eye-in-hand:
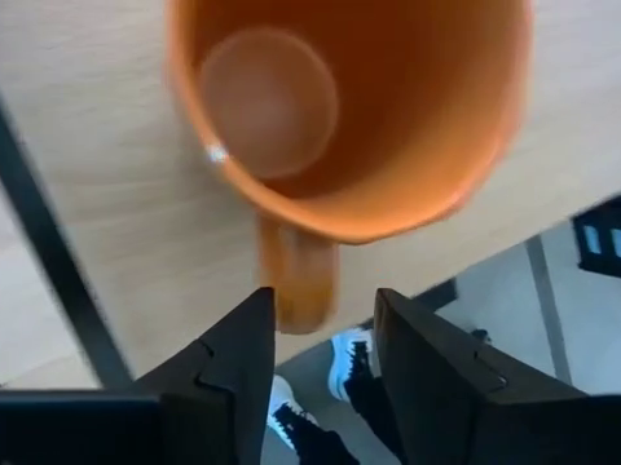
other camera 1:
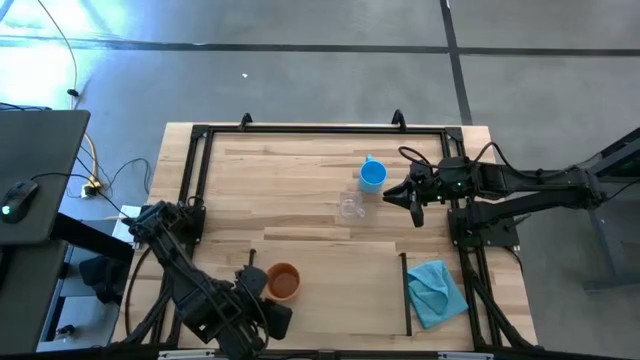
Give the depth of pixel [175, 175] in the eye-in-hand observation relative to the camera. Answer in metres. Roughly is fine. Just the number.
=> 0.18
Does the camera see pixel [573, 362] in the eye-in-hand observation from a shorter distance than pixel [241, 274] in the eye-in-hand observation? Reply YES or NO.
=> NO
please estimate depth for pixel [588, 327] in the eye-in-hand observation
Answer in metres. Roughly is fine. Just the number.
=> 1.79
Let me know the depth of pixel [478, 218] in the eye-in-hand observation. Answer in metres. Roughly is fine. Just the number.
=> 0.24
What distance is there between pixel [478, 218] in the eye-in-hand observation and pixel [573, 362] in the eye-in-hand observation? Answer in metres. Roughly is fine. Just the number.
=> 1.94
